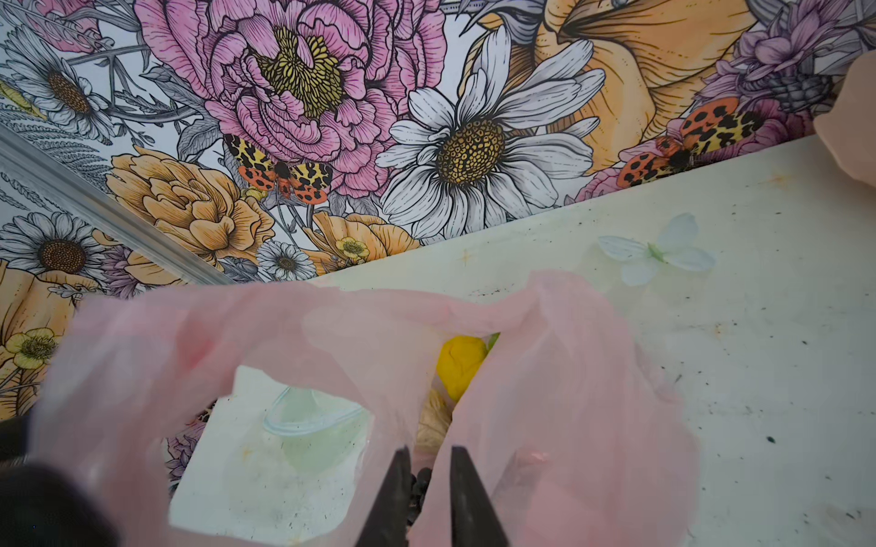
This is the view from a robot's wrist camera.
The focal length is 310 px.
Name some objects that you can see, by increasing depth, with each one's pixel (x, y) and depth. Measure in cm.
yellow flower: [654, 55]; 32.6 cm
yellow flower: [203, 210]; 56.3 cm
yellow flower: [341, 242]; 59.6 cm

